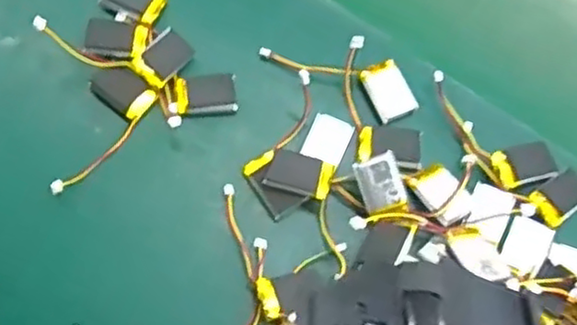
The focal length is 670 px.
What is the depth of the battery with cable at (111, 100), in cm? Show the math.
Edge pixels: (141, 75), (49, 190)
Real size ≈ 7.5 cm
Size in pixels = √((141 − 49)² + (190 − 75)²) = 147 px
Distance from the camera = focal length × real size ÷ size in pixels = 670 × 7.5 ÷ 147 = 34.2 cm
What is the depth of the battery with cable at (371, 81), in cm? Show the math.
Edge pixels: (260, 47), (396, 121)
Real size ≈ 8.2 cm
Size in pixels = √((396 − 260)² + (121 − 47)²) = 155 px
Distance from the camera = focal length × real size ÷ size in pixels = 670 × 8.2 ÷ 155 = 35.4 cm
